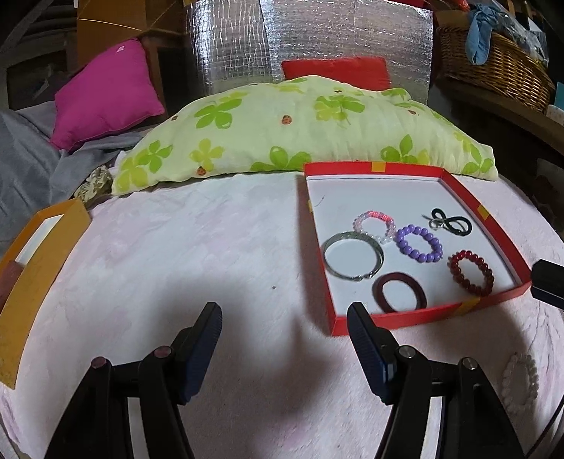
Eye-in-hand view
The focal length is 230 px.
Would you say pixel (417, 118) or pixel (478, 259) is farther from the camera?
Pixel (417, 118)
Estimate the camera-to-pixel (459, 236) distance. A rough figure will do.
24 centimeters
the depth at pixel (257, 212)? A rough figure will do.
31 centimeters
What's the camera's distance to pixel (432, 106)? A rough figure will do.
79 centimeters
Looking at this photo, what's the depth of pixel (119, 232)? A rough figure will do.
30 centimeters
